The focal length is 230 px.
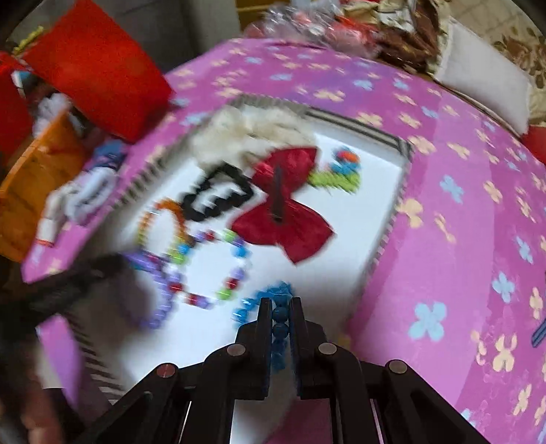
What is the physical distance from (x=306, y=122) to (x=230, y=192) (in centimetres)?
13.4

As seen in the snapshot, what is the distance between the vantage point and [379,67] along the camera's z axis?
0.435 metres

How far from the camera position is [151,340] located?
14.7cm

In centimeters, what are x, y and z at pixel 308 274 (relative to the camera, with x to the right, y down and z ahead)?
(2.7, 4.0, 17.0)

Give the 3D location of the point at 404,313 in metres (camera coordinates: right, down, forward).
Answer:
(0.103, 0.069, 0.146)

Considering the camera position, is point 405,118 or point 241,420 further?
point 405,118

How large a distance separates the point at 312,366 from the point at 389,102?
41.0 centimetres

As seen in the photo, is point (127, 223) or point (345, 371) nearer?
point (345, 371)

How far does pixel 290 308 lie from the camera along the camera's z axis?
107 mm

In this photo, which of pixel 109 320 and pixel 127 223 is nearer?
pixel 109 320

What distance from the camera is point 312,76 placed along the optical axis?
0.382 m

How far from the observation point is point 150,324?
154 millimetres

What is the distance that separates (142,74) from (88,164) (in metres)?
0.192

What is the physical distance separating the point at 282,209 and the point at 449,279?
0.166 m

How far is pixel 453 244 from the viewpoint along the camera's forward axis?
0.173m

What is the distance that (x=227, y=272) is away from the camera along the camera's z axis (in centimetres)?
17.6

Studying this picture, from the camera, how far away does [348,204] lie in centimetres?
20.3
